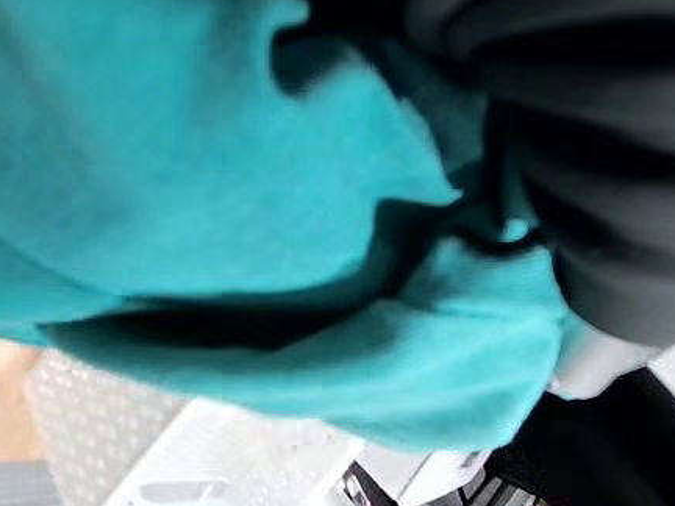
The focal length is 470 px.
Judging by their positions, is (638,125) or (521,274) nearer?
(638,125)

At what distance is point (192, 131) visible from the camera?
70 mm

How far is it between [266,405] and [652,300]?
0.229ft

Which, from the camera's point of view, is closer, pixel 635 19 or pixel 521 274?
pixel 635 19

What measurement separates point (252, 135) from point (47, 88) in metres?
0.028

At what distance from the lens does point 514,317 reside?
0.086 metres

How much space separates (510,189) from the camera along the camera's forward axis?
81 mm

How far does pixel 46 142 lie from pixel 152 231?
1.9 cm

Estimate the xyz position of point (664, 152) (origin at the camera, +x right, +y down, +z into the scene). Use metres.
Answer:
(0.044, -0.014, 0.060)

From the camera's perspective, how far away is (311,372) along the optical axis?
0.264 feet

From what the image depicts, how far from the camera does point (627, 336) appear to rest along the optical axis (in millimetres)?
84

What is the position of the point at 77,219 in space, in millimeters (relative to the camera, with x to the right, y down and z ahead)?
(-40, -5, 77)

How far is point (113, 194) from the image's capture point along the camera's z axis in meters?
0.074

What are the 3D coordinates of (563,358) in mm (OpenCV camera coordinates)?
(50, 24, 101)

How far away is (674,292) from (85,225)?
95 millimetres

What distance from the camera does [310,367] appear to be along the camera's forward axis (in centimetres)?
8.0

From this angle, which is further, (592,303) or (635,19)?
(592,303)

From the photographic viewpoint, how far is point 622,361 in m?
0.097

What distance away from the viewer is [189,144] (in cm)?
7.1

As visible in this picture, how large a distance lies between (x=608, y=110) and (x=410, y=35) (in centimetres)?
3.2
